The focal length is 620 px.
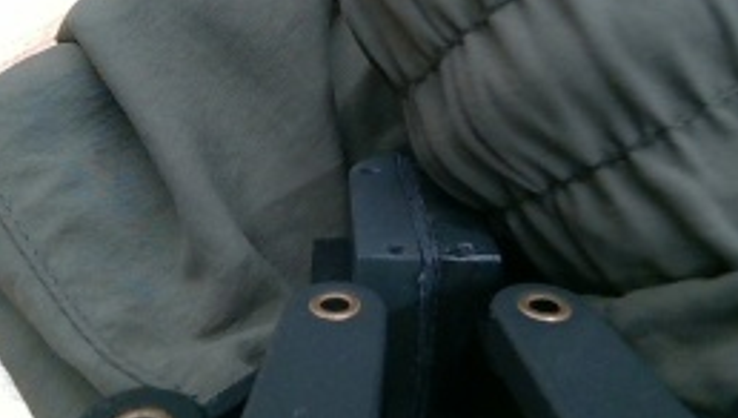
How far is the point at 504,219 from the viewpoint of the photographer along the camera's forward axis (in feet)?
0.290

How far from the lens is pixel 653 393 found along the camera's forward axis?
0.196 ft

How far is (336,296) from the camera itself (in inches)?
2.95

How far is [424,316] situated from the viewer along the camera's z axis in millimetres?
85

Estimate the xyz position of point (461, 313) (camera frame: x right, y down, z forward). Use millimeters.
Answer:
(12, 14, 85)

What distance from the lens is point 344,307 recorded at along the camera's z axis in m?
0.074

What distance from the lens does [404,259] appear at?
83 mm

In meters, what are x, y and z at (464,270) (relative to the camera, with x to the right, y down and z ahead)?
(0.013, 0.008, 0.083)

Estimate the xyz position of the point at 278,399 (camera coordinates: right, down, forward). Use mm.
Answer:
(-8, 18, 58)

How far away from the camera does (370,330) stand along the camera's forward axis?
6.9 centimetres

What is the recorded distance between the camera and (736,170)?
7.2 cm

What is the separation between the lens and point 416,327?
86 millimetres
